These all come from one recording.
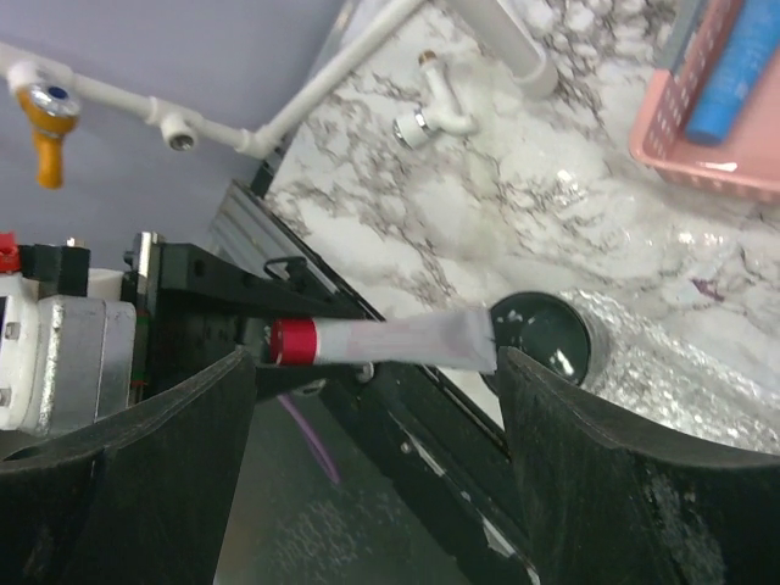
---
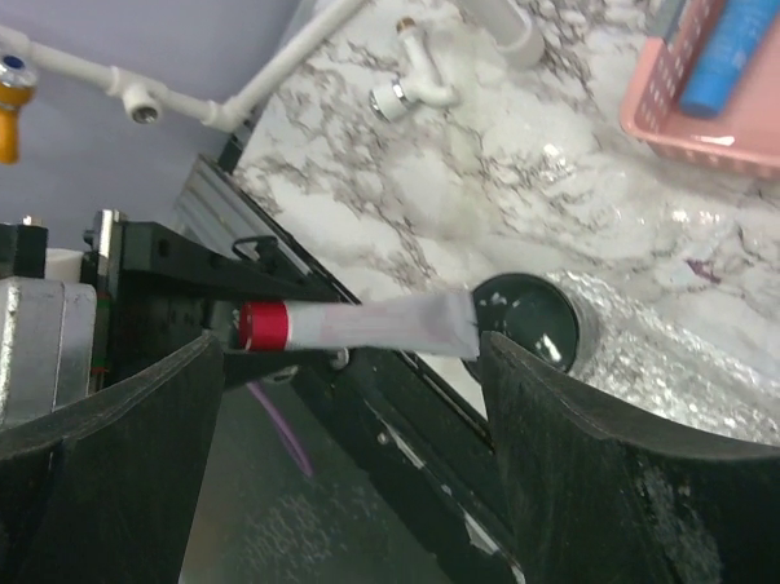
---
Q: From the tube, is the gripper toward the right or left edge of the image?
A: Left
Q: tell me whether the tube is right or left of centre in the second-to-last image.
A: Right
